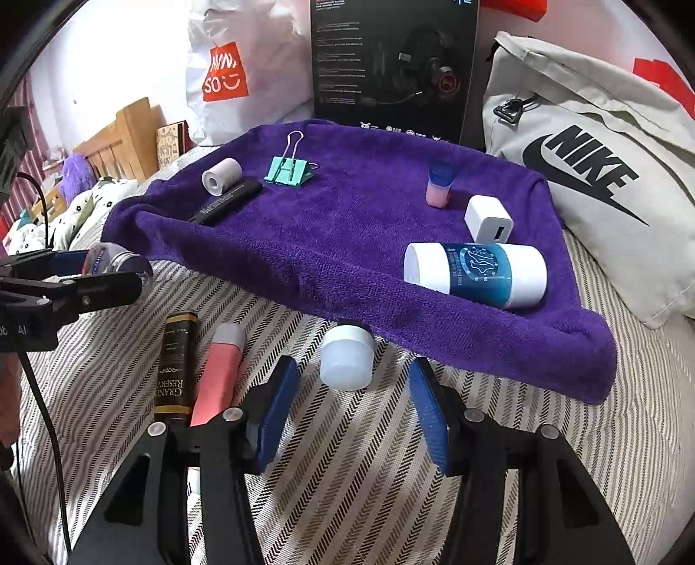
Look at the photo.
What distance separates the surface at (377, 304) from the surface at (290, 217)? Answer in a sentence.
The distance separating the surface at (377, 304) and the surface at (290, 217) is roughly 117 mm.
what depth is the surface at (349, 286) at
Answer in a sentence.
From the lens, the surface at (349, 286) is about 114 mm away.
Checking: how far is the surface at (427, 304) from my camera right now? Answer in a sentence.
Seen from the camera, the surface at (427, 304) lies at a depth of 104 mm.
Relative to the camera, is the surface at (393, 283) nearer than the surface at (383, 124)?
yep
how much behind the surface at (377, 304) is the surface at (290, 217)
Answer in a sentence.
Along the viewing axis, the surface at (290, 217) lies beyond the surface at (377, 304) by 80 mm.
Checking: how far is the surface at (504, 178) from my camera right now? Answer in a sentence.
From the viewpoint of this photo, the surface at (504, 178) is 210 mm away.
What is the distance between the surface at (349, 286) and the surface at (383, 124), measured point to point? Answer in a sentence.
The surface at (349, 286) and the surface at (383, 124) are 290 mm apart.
